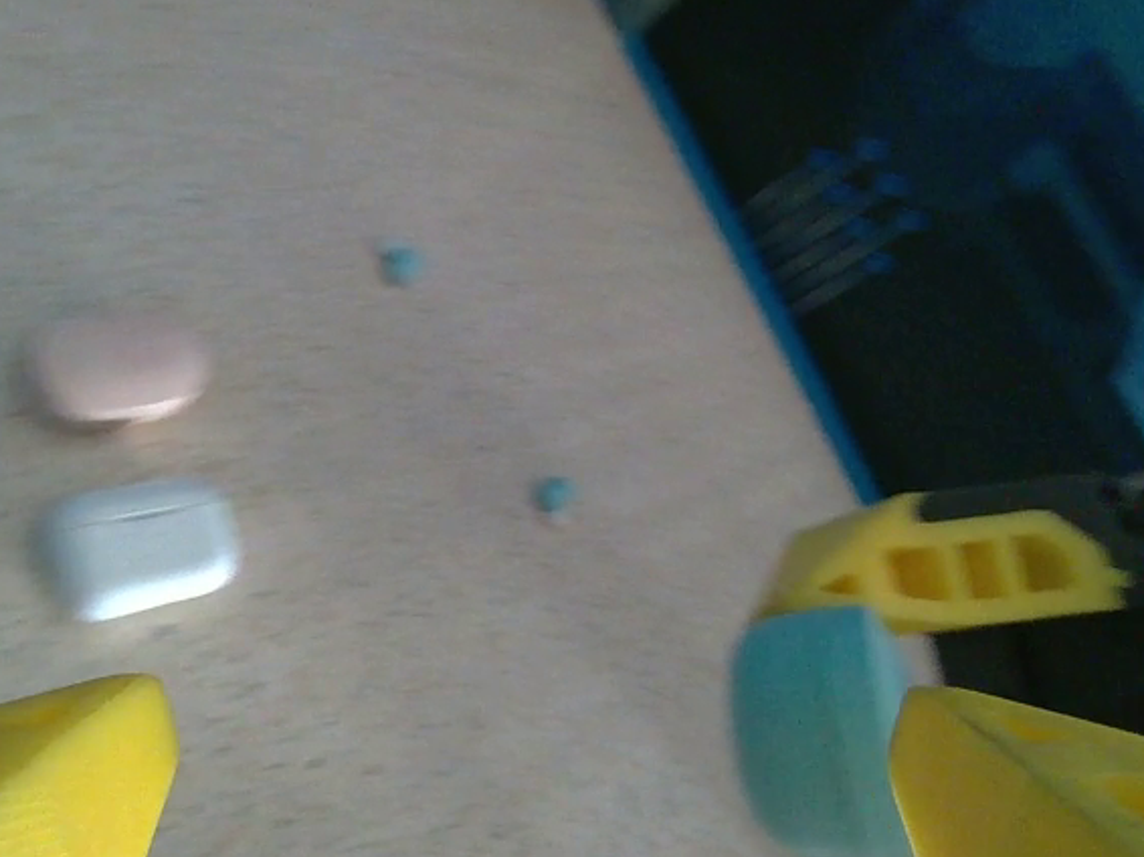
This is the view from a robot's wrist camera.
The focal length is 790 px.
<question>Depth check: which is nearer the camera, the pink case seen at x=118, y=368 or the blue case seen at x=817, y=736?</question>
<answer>the blue case</answer>
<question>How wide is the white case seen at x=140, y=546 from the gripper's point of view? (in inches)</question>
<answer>~1.7 in</answer>
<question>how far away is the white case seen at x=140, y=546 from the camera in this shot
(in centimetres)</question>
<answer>~26.4 cm</answer>
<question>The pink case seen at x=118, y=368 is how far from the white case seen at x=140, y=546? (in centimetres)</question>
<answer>~6.5 cm</answer>
